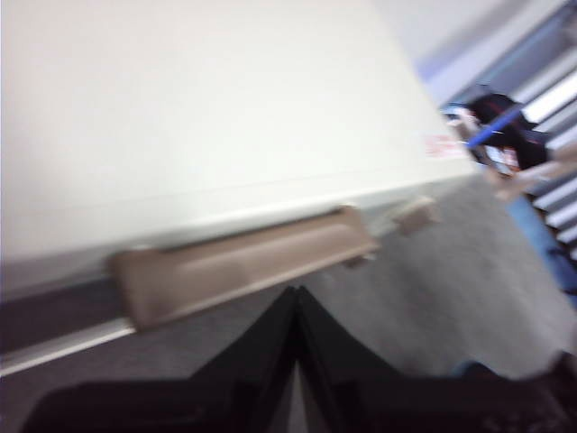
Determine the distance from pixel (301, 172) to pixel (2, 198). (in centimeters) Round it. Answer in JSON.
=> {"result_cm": 12}
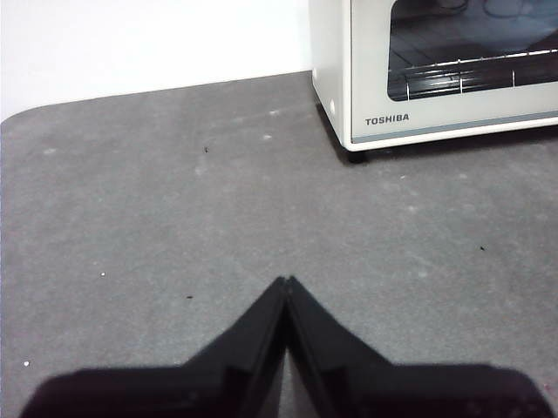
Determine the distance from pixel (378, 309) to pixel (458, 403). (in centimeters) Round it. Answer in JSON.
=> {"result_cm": 22}
